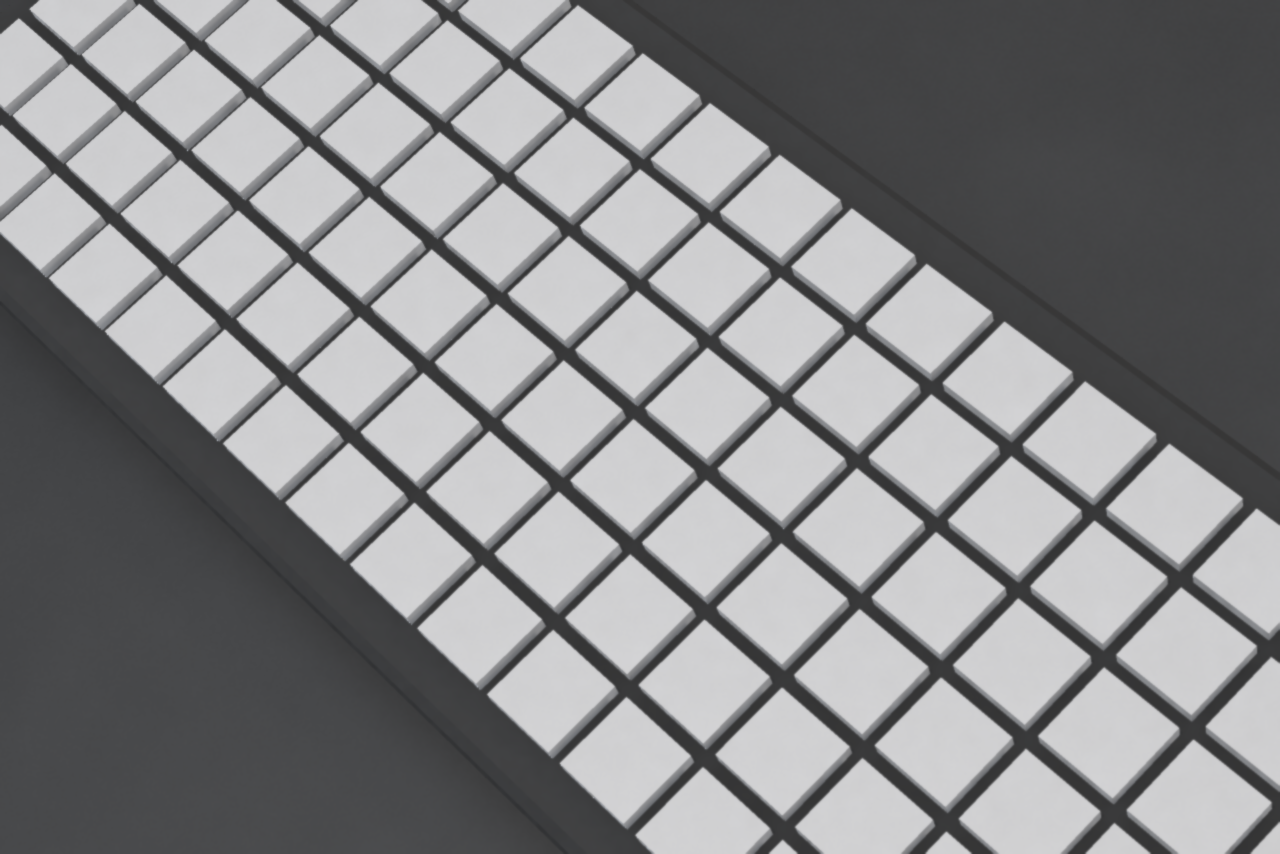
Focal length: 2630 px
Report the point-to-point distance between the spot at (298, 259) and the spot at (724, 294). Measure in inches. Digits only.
3.4
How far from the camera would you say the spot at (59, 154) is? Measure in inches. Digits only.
20.9
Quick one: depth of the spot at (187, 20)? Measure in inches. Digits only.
21.3
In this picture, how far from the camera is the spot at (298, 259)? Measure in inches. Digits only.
20.1
